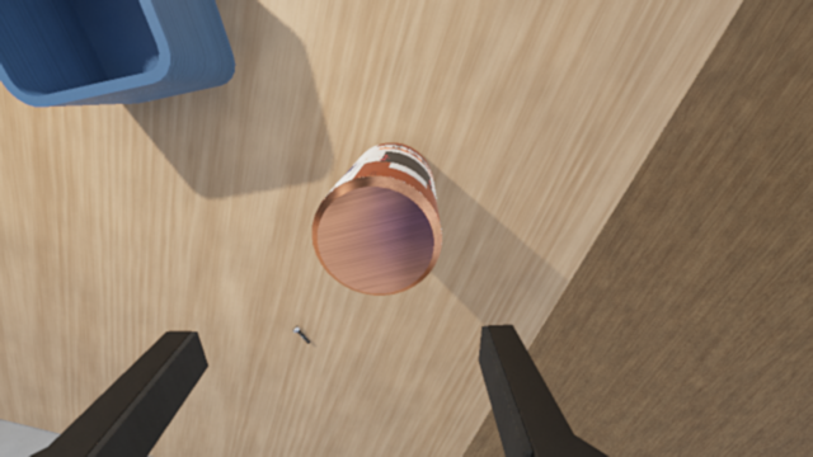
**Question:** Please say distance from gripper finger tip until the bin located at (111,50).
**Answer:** 0.297 m

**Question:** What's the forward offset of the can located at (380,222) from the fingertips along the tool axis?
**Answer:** 0.072 m

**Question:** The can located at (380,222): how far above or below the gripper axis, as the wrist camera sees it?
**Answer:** up 0.009 m

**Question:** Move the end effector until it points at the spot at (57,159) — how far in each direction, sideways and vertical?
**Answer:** left 0.271 m, up 0.012 m

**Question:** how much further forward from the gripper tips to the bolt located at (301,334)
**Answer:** 0.190 m

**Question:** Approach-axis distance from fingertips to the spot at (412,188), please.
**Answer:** 0.075 m

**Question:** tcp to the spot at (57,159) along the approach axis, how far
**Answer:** 0.209 m

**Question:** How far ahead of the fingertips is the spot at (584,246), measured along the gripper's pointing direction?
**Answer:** 0.184 m

